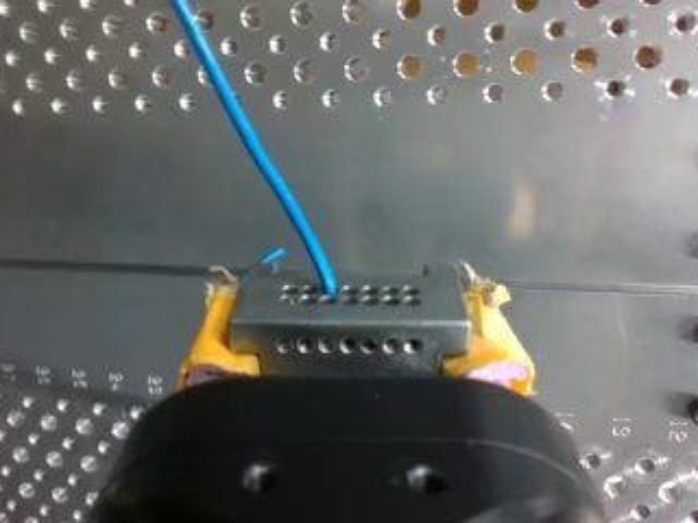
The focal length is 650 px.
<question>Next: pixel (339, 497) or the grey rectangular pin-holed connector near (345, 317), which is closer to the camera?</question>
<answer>pixel (339, 497)</answer>
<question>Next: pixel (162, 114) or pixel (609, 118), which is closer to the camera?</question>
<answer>pixel (609, 118)</answer>
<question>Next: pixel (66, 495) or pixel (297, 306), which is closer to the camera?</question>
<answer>pixel (297, 306)</answer>
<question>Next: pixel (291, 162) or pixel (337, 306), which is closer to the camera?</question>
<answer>pixel (337, 306)</answer>
